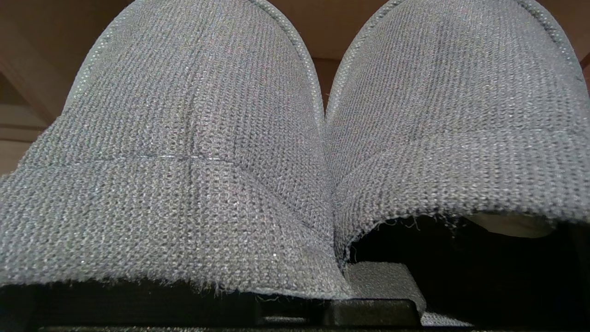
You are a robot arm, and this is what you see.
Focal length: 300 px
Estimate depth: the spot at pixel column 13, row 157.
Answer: approx. 79.9 cm
